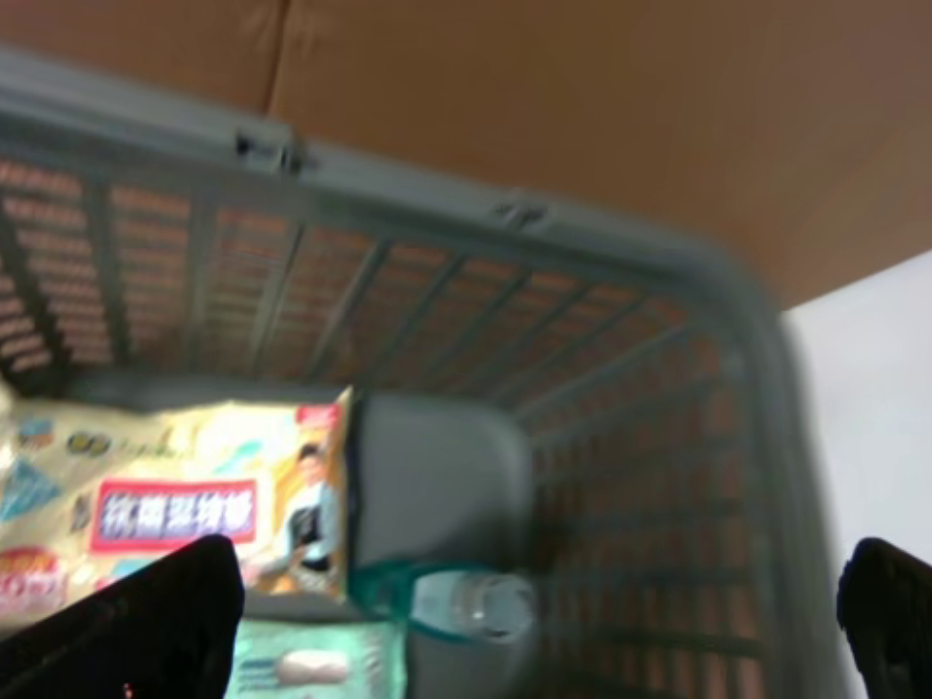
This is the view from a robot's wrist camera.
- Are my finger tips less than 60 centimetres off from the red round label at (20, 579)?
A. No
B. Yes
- B.
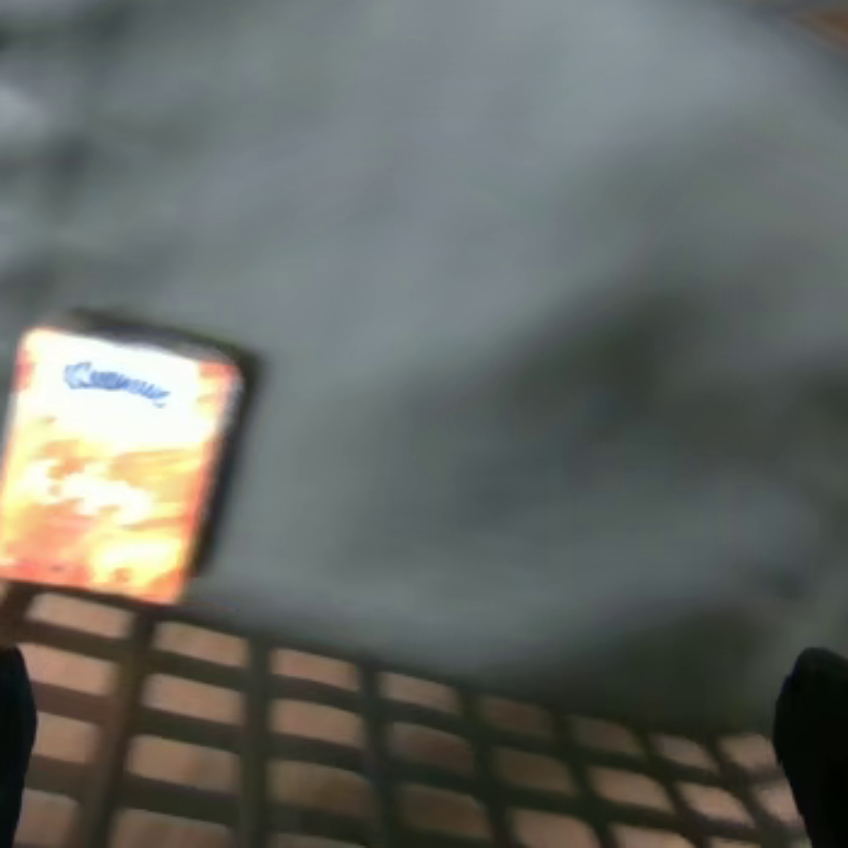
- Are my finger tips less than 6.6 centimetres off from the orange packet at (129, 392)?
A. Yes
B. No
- B.
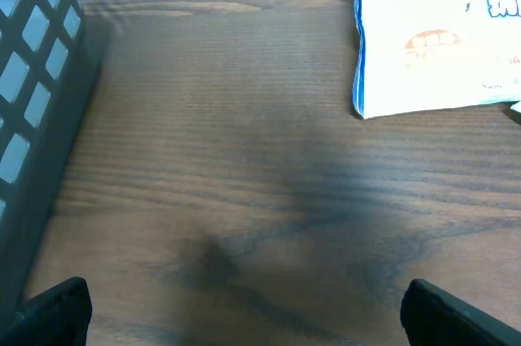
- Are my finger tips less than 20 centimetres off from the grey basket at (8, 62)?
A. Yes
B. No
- A.
